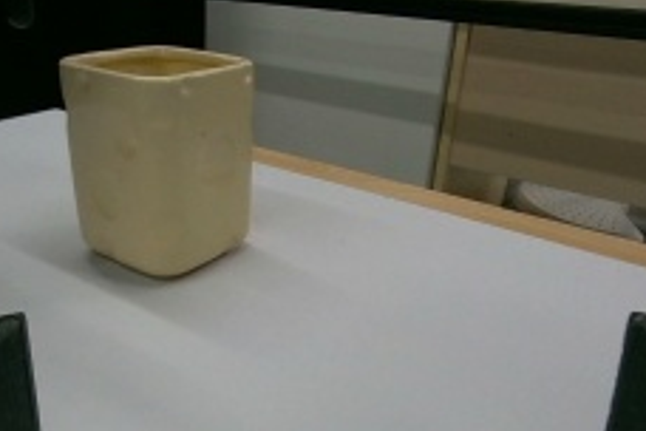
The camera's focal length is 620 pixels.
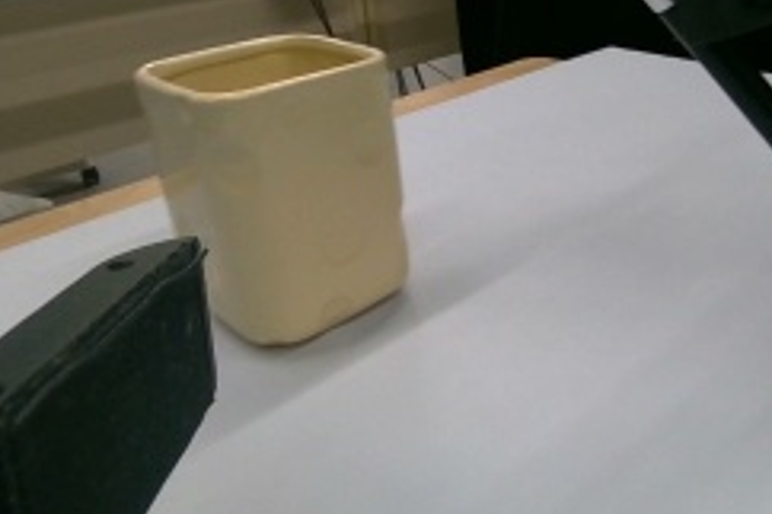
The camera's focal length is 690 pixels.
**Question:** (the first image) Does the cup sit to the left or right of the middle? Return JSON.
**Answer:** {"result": "left"}

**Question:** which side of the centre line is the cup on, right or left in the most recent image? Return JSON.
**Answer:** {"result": "left"}

